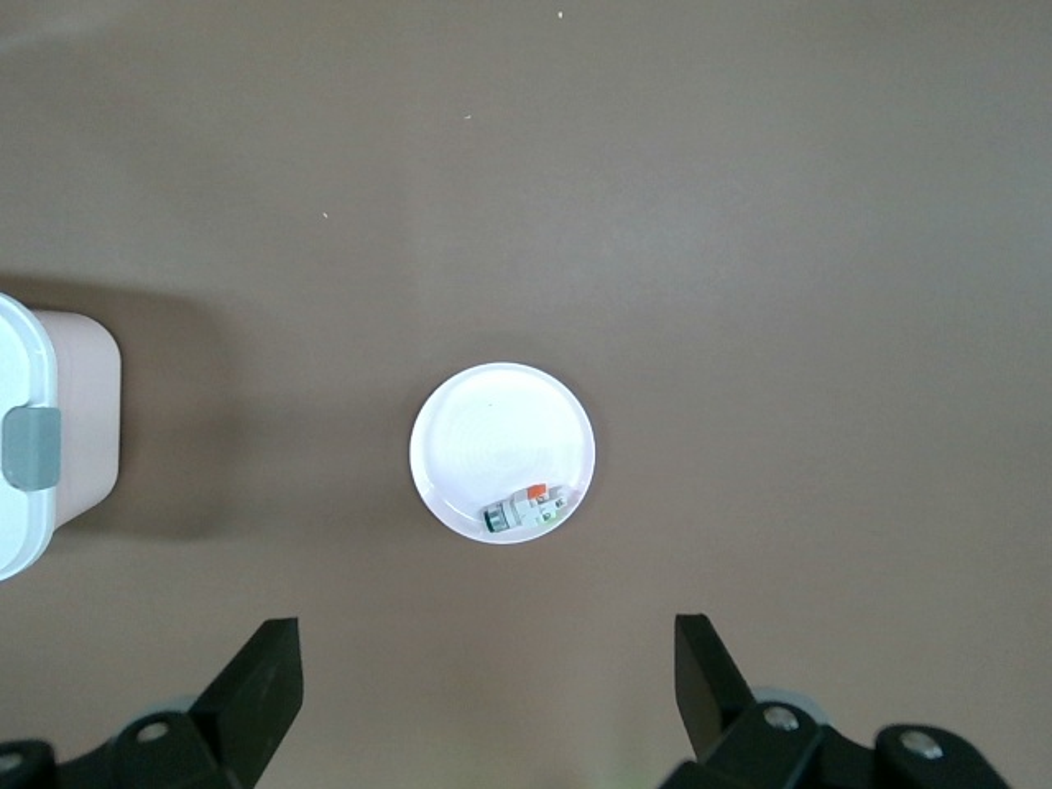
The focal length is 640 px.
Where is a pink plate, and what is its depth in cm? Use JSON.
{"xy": [493, 433], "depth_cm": 64.6}
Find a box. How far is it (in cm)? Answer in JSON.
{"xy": [50, 428], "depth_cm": 48.9}
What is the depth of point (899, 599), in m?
0.68
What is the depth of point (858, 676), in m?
0.69
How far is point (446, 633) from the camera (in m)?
0.68
